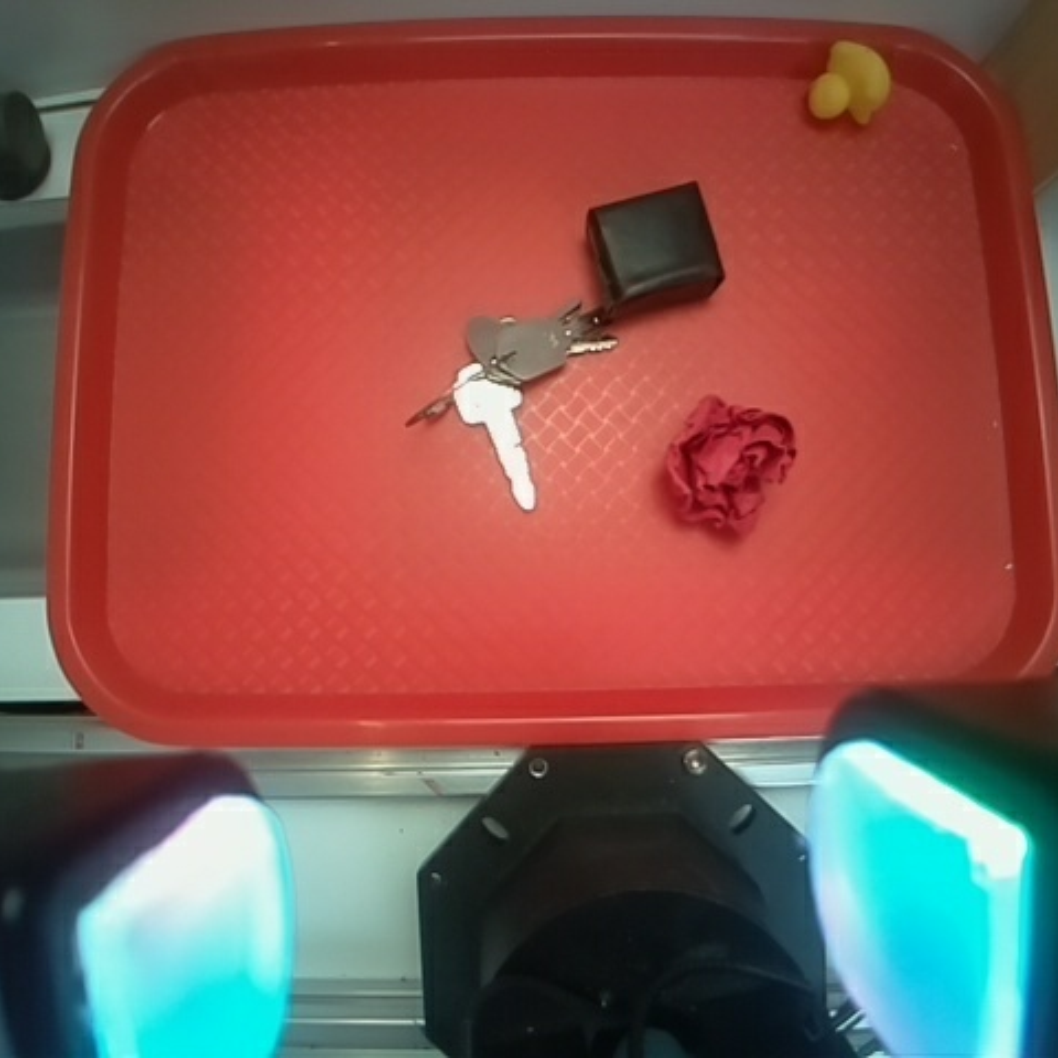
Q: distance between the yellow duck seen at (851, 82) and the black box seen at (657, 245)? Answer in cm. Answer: roughly 12.1 cm
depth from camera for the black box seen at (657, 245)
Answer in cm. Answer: The black box seen at (657, 245) sits about 28.9 cm away.
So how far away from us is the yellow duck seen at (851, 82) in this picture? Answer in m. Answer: Looks like 0.304 m.
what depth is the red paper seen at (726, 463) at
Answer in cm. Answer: Around 25.7 cm.
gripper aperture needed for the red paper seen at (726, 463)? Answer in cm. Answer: I'd say 4.1 cm.
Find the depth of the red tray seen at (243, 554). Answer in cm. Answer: The camera is 29.5 cm from the red tray seen at (243, 554).
